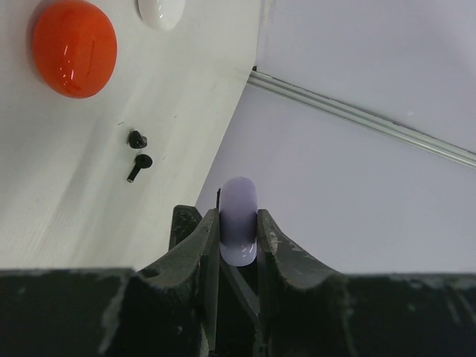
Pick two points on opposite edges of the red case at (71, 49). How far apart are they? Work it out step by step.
Physical size ≈ 4.5 cm
Edges: (31, 49), (117, 49)
Apparent size = 117 − 31 = 86 px
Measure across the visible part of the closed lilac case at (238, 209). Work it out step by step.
Physical size ≈ 4.6 cm
Edges: (238, 176), (238, 266)
Apparent size = 266 − 176 = 90 px
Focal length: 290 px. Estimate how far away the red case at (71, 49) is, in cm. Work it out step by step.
Depth = focal length × physical size / apparent size = 290 × 4.5 / 86 = 15.2 cm
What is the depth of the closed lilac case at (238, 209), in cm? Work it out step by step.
Depth = focal length × physical size / apparent size = 290 × 4.6 / 90 = 14.8 cm
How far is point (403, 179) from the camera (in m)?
0.81
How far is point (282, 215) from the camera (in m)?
0.80
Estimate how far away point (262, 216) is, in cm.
13.1
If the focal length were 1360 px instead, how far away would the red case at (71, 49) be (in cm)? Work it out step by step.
Depth = focal length × physical size / apparent size = 1360 × 4.5 / 86 = 71.2 cm
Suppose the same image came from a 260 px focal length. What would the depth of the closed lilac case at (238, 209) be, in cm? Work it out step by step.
Depth = focal length × physical size / apparent size = 260 × 4.6 / 90 = 13.3 cm
